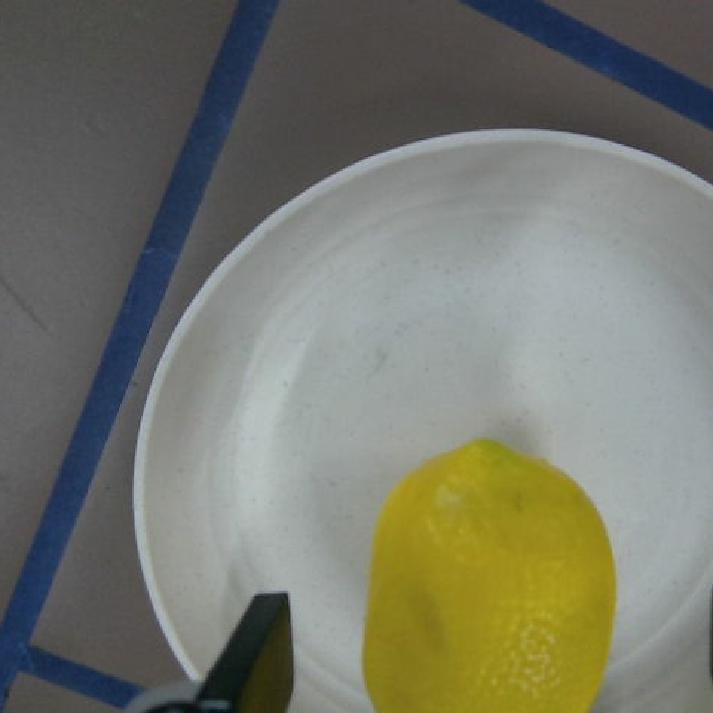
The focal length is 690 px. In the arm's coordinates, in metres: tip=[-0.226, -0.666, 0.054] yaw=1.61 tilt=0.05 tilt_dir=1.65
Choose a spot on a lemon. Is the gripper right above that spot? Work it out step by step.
Lemon: pixel (490, 594)
Going straight down, the gripper lands at: (496, 605)
Error right in the image ≈ -0.003 m
Error up in the image ≈ 0.007 m
Image right, in the arm's axes = (cos(yaw), sin(yaw)) = (cos(1.61), sin(1.61)) = (-0.039, 0.999)
Image up, in the arm's axes = (-sin(yaw), cos(yaw)) = (-0.999, -0.039)
Move = error right · image right + error up · image up = -0.003 · (-0.039, 0.999) + 0.007 · (-0.999, -0.039) = (-0.007, -0.003) m
New position = tip + move = (-0.226, -0.666) + (-0.007, -0.003) = (-0.233, -0.669) m
Distance to move = √((-0.007)² + (-0.003)²) = 0.008 m
Lined up (within 0.02 m)? 0.008 < 0.02, so yes
